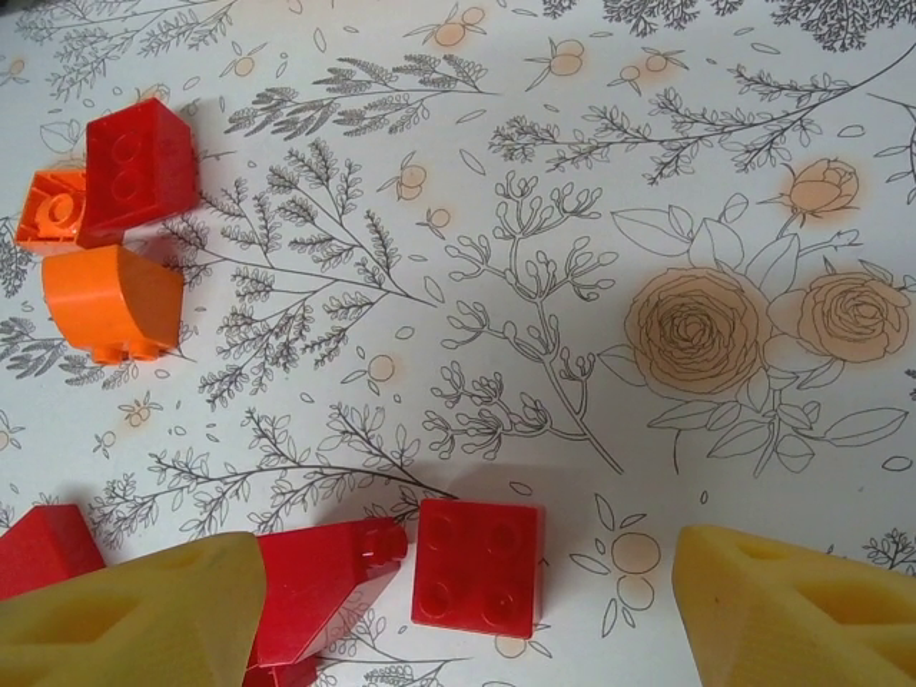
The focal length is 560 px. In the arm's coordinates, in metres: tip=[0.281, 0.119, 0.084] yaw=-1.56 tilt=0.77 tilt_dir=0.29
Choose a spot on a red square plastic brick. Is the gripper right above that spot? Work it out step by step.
Red square plastic brick: at (478, 550)
Where the gripper would land: (519, 541)
Gap right in the image ~ -0.010 m
Gap up in the image ~ -0.003 m
Image right, in the arm's axes = (cos(yaw), sin(yaw)) = (cos(-1.56), sin(-1.56)) = (0.011, -1.000)
Image up, in the arm's axes = (-sin(yaw), cos(yaw)) = (1.000, 0.011)
Move = gap right * image right + gap up * image up = -0.010 * (0.011, -1.000) + (-0.003) * (1.000, 0.011) = (-0.003, 0.010) m
New position = tip + move = (0.281, 0.119) + (-0.003, 0.010) = (0.278, 0.129) m
Distance to move = sqrt((-0.003)**2 + 0.010**2) = 0.010 m
Lined up (within 0.02 m)? 0.010 < 0.02, so yes
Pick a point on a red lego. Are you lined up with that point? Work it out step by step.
Red lego: at (140, 163)
Where the gripper would land: (519, 541)
Gap right in the image ~ -0.133 m
Gap up in the image ~ 0.131 m
Image right, in the arm's axes = (cos(yaw), sin(yaw)) = (cos(-1.56), sin(-1.56)) = (0.011, -1.000)
Image up, in the arm's axes = (-sin(yaw), cos(yaw)) = (1.000, 0.011)
Move = gap right * image right + gap up * image up = -0.133 * (0.011, -1.000) + 0.131 * (1.000, 0.011) = (0.130, 0.134) m
New position = tip + move = (0.281, 0.119) + (0.130, 0.134) = (0.411, 0.253) m
Distance to move = sqrt(0.130**2 + 0.134**2) = 0.187 m
Lined up (within 0.02 m)? 0.187 >= 0.02, so no
